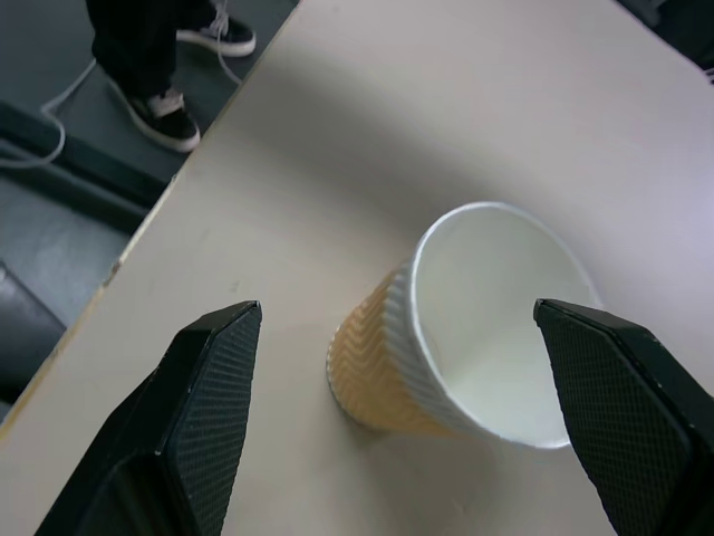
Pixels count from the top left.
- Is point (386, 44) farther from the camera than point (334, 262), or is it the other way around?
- point (386, 44)
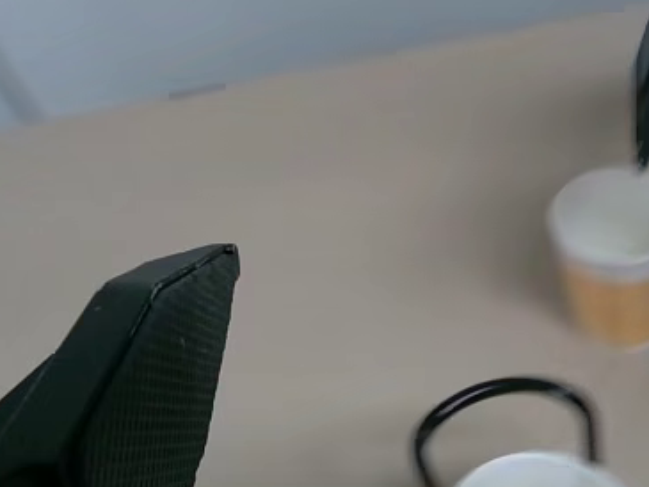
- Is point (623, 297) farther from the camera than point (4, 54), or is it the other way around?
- point (4, 54)
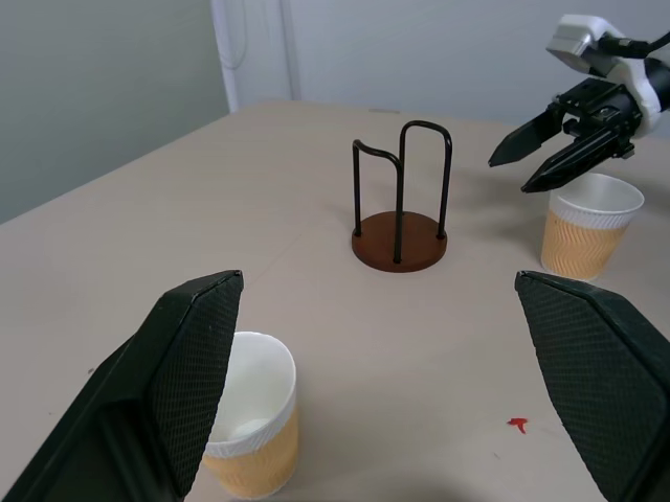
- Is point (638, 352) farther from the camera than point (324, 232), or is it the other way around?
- point (324, 232)
